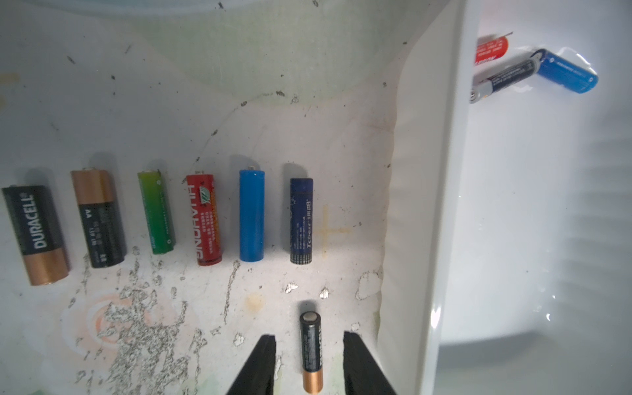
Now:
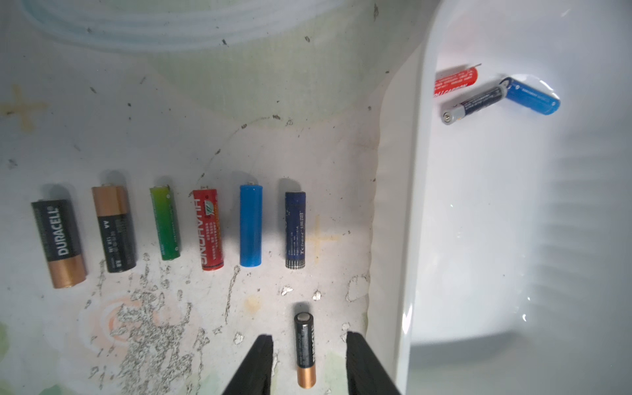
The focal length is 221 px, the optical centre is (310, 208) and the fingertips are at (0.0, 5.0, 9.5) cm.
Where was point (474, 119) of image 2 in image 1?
[501, 98]
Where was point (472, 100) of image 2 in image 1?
[501, 75]
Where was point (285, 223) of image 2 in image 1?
[291, 214]
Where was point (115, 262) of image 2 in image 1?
[99, 257]
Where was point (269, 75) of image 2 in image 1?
[272, 45]
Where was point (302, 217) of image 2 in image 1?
[310, 207]
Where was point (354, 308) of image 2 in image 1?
[365, 306]
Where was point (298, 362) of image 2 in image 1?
[303, 366]
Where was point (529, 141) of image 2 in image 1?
[561, 123]
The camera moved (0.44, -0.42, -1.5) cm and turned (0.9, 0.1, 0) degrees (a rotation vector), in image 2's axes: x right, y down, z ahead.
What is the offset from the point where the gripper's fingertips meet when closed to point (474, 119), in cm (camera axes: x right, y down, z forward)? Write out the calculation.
Match in image 1: (501, 98)
Lens distortion: small
Corrected for the turn = (501, 98) rotated by (-0.9, -0.1, 0) degrees = (499, 102)
Disparity in x = 499 - 474 = 25 px
Pixels from centre = 499 - 310 = 189 px
Depth = (focal length * move right - pixels from centre * move ahead) / disparity = (221 * 0.44 - 189 * (-1.5)) / 25 = (97.24 - (-283.5)) / 25 = 380.74 / 25 = 15.2 cm
Right of the camera ≈ 11.3 cm
Down from the camera ≈ -5.7 cm
From the fingertips = (right, down, depth) - fingertips = (11.3, -5.7, 15.2) - (0.0, 5.0, 9.5) = (11.3, -10.7, 5.7) cm
Between the fingers? no
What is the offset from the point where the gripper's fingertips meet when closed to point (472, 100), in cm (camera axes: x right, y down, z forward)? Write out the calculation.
Match in image 1: (501, 75)
Lens distortion: small
Corrected for the turn = (501, 75) rotated by (-0.9, -0.1, 0) degrees = (499, 80)
Disparity in x = 499 - 472 = 27 px
Pixels from centre = 499 - 310 = 189 px
Depth = (focal length * move right - pixels from centre * move ahead) / disparity = (221 * 0.44 - 189 * (-1.5)) / 27 = (97.24 - (-283.5)) / 27 = 380.74 / 27 = 14.1 cm
Right of the camera ≈ 10.4 cm
Down from the camera ≈ -6.5 cm
From the fingertips = (right, down, depth) - fingertips = (10.4, -6.5, 14.1) - (0.0, 5.0, 9.5) = (10.4, -11.5, 4.6) cm
Between the fingers? no
